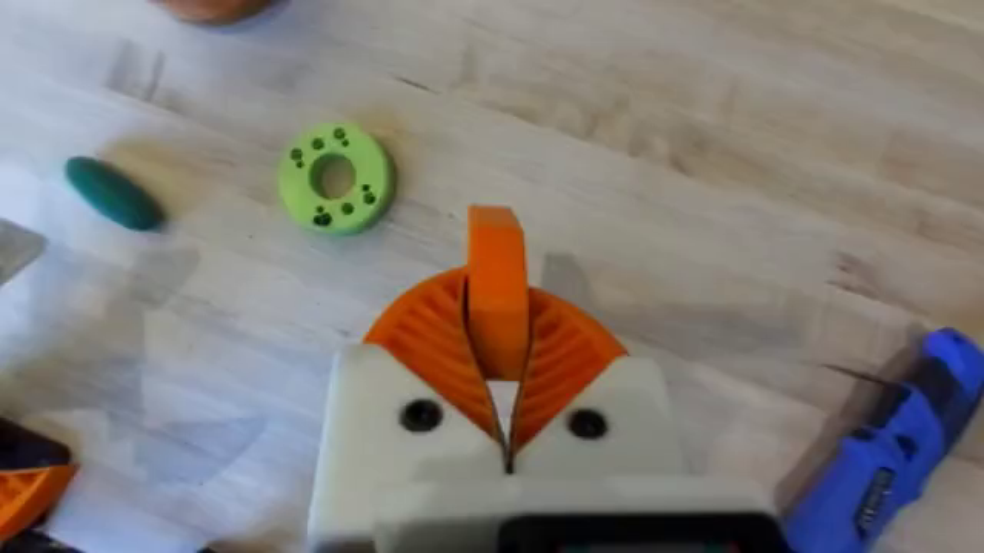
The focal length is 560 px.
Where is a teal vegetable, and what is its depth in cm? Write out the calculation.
Pixel: (113, 194)
Opposite edges: (68, 160), (159, 228)
Apparent span = √((159 − 68)² + (228 − 160)²) = 114 px
Real span ≈ 8.8 cm
Distance = focal length × real span / apparent span = 560 × 8.8 / 114 = 43.2 cm
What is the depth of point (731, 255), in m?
0.44
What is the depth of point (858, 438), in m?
0.39
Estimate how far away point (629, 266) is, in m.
0.44
